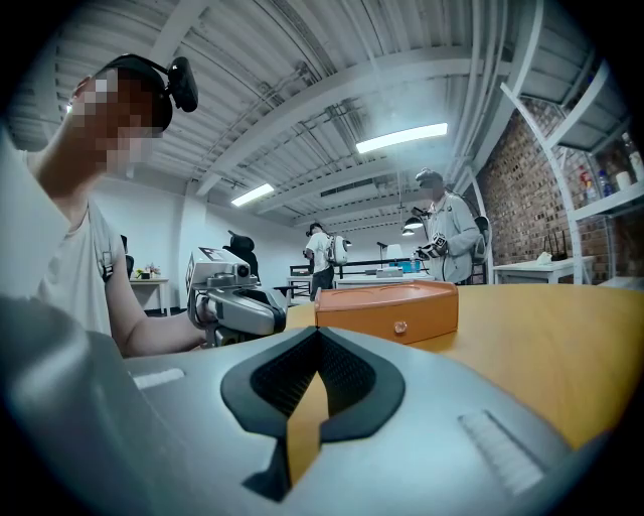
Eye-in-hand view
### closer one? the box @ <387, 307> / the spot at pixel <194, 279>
The spot at pixel <194, 279>.

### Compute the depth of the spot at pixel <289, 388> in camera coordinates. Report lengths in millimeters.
Approx. 73 mm.

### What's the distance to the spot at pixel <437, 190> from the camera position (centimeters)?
Approx. 86.1 cm.

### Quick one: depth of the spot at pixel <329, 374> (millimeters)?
Approx. 90 mm.

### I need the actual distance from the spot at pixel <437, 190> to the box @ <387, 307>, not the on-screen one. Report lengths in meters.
Approx. 1.091 m.

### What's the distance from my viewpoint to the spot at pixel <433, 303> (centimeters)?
Approx. 20.3 cm.

